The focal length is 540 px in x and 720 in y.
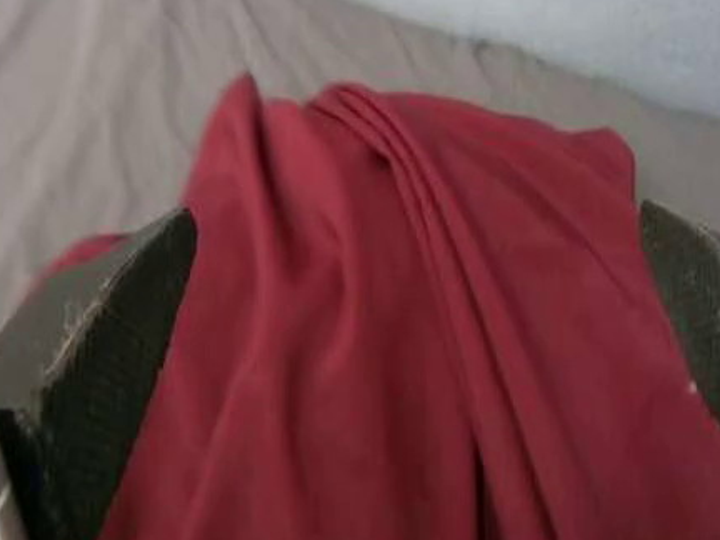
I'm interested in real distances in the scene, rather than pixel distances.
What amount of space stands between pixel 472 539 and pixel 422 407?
0.146 ft

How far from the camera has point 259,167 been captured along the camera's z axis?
30.1cm

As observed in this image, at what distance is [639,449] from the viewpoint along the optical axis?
24.2cm

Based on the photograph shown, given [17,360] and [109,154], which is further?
[109,154]

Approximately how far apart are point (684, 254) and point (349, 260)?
6.54 inches

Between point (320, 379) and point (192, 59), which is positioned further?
point (192, 59)

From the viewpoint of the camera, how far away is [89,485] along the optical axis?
0.275 feet

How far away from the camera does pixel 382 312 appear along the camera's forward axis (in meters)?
0.248

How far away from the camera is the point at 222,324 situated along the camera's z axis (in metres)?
0.284

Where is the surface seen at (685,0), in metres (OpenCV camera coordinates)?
(0.215, -0.133, 0.340)

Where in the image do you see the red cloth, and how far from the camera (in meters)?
[409, 375], 0.243 meters

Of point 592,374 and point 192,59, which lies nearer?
point 592,374

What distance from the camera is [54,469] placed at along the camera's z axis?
7.6 centimetres

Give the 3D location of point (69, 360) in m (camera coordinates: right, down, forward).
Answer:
(-0.042, 0.010, 0.079)

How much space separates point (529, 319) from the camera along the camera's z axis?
26.0 cm

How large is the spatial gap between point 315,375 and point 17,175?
29.2 cm

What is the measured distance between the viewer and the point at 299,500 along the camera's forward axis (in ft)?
0.714

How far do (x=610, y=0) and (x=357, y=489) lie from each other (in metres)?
0.312
